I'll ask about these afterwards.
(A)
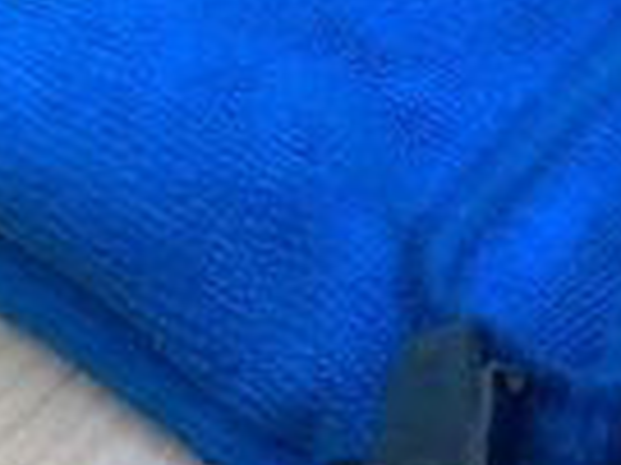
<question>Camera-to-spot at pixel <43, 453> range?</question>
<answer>5.4 inches</answer>
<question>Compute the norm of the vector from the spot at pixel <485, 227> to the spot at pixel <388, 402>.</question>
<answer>1.9 inches</answer>
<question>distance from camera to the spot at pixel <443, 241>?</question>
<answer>4.9 inches</answer>
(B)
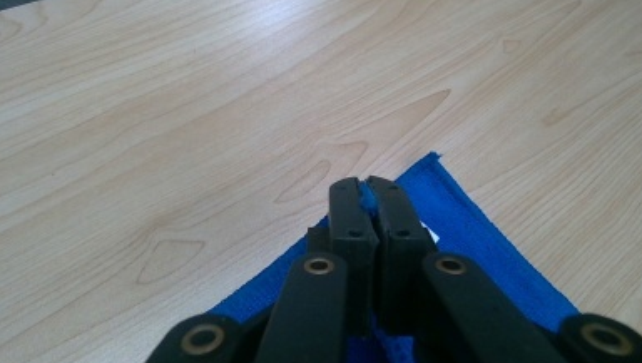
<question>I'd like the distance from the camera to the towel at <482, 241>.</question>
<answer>7.0 inches</answer>
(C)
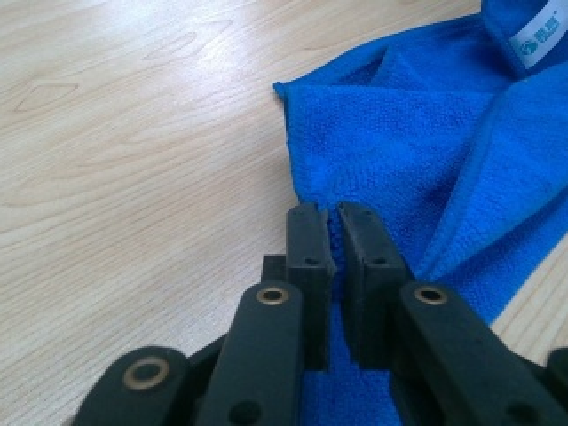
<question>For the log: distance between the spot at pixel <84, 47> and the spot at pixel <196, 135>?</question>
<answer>3.7 inches</answer>
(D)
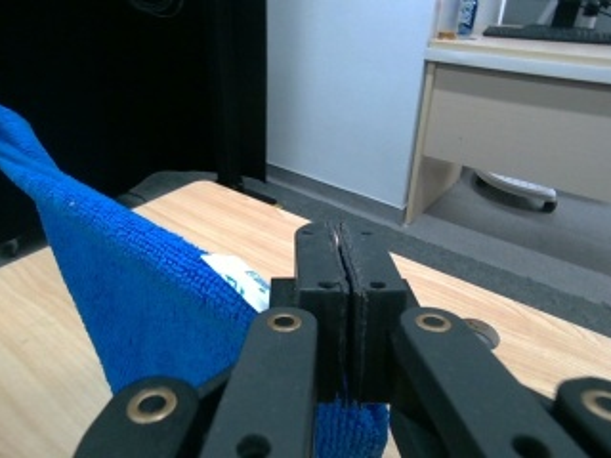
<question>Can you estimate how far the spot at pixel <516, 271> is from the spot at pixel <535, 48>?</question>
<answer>29.5 inches</answer>
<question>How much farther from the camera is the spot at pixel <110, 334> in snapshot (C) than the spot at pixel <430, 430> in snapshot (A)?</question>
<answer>2.1 inches</answer>
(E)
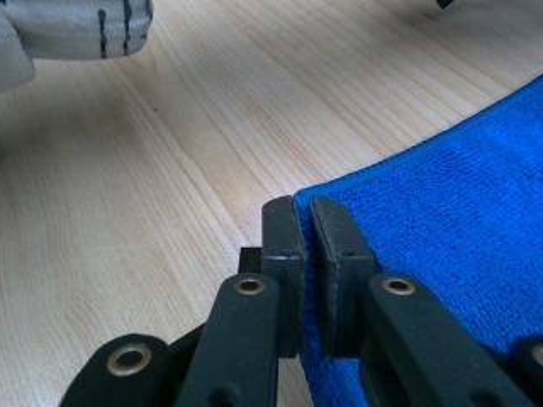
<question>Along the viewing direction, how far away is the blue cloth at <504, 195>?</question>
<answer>5.2 inches</answer>
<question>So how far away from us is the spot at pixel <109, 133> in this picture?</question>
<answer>6.7 inches</answer>
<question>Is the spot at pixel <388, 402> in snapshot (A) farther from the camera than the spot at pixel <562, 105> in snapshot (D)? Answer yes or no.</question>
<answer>no</answer>
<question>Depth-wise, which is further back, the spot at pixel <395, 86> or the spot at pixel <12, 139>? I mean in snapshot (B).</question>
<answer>the spot at pixel <395, 86></answer>
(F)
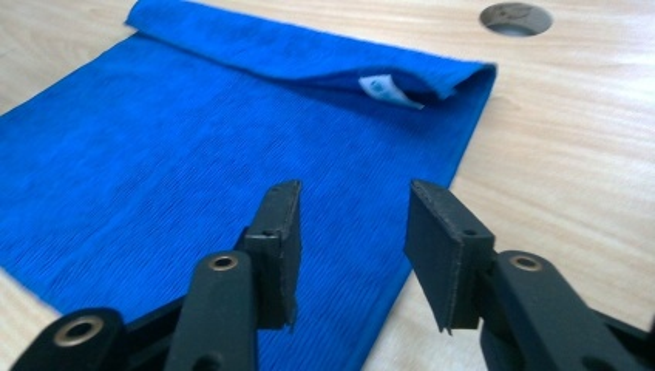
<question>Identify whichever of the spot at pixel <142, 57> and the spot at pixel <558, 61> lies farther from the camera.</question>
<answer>the spot at pixel <142, 57></answer>
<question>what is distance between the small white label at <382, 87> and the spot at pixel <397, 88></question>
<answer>0.3 inches</answer>
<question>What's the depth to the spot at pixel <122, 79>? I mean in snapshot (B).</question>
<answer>7.9 inches</answer>
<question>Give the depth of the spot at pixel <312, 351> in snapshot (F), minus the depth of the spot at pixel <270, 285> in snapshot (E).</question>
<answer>2.3 inches</answer>
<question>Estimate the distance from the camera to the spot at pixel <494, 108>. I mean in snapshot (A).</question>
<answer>5.5 inches</answer>
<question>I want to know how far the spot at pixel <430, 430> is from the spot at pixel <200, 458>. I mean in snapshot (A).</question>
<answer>2.5 inches</answer>
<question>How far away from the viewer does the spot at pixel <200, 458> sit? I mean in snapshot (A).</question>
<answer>5.3 inches</answer>
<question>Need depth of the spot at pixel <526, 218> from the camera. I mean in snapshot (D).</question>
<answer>71.6 inches</answer>
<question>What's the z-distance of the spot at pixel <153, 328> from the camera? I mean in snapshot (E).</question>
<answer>4.9 inches</answer>
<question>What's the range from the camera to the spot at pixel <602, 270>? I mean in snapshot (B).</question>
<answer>7.2 inches</answer>
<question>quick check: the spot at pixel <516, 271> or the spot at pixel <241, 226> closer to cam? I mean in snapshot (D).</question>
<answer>the spot at pixel <241, 226></answer>
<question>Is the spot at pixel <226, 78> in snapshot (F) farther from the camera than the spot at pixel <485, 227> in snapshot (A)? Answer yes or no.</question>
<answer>yes</answer>
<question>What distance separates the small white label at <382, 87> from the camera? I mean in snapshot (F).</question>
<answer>7.5 inches</answer>
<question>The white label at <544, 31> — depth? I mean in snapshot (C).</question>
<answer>7.8 inches</answer>
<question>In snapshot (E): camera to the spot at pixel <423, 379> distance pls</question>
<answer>2.0 inches</answer>
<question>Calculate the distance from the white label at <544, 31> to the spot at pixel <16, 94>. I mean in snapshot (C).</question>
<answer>10.7 inches</answer>
